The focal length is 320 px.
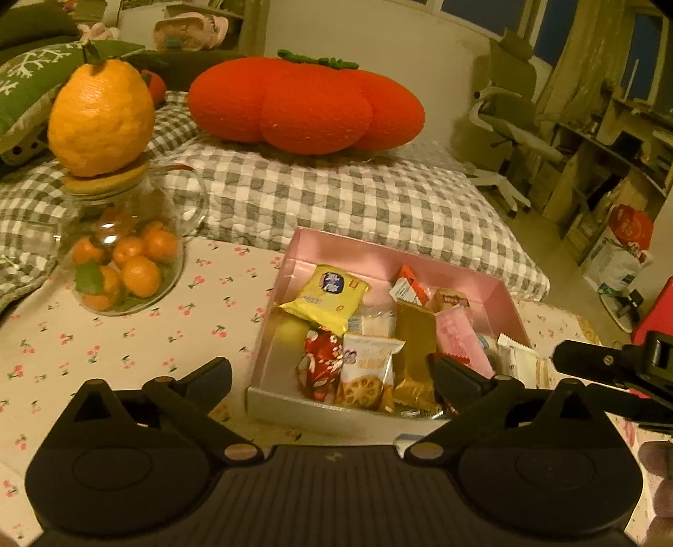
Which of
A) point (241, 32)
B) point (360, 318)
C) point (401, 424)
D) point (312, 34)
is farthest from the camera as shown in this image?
point (312, 34)

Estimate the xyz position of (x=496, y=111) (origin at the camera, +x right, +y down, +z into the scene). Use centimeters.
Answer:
(95.4, -98.1, 153.4)

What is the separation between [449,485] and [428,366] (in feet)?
0.663

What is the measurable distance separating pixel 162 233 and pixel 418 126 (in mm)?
362

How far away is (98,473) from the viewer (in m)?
0.039

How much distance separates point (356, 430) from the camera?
0.201 meters

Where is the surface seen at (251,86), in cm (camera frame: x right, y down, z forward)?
(-10.0, -22.5, 32.0)

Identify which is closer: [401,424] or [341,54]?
[401,424]

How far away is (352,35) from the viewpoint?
163.3 centimetres

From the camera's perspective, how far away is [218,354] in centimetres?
24.5

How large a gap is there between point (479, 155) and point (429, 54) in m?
0.823

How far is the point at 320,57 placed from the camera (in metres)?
1.740

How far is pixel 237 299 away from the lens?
29.5 cm

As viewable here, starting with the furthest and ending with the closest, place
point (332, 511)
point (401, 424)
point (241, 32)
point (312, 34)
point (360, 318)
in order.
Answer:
point (312, 34) > point (241, 32) > point (360, 318) > point (401, 424) > point (332, 511)

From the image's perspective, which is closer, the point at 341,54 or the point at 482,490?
the point at 482,490

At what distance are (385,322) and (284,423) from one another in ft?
0.424

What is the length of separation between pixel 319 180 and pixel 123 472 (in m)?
0.370

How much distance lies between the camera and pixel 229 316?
0.278 m

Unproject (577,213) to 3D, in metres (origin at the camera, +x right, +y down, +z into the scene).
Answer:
(1.632, -0.423, 1.657)

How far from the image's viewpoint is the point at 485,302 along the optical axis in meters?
0.368

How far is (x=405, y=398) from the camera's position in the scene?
21.7 cm

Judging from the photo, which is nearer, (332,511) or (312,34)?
(332,511)

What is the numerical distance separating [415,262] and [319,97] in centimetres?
22.1
